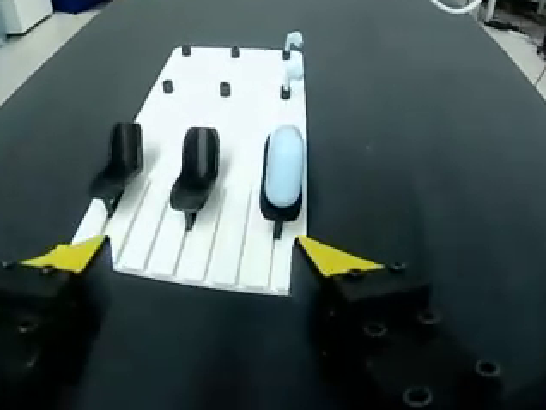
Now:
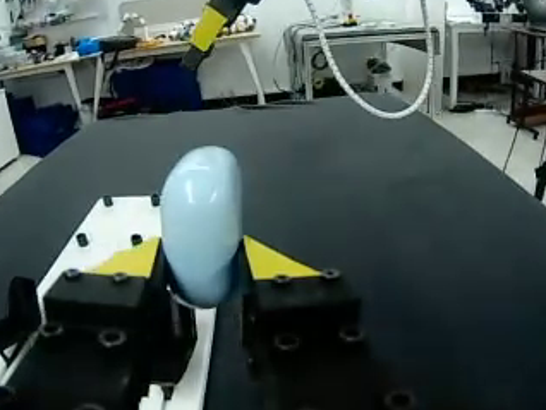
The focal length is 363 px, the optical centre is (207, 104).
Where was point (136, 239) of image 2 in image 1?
[225, 87]
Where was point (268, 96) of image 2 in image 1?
out of view
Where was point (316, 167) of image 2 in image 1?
[377, 44]
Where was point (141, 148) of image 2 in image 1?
[210, 3]
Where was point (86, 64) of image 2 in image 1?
out of view
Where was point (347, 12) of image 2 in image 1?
out of view
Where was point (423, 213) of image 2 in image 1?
[470, 107]
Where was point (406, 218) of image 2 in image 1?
[455, 107]
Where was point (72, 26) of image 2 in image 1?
out of view
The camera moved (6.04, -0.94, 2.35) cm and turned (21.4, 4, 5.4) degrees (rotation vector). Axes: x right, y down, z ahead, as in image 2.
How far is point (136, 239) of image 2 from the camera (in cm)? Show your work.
In image 1: (225, 87)
Lens distortion: too large to triangulate
Depth by eye ≈ 32.8 cm
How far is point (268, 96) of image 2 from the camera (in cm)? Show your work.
In image 1: out of view, so can't triangulate
Depth by eye ≈ 313.0 cm
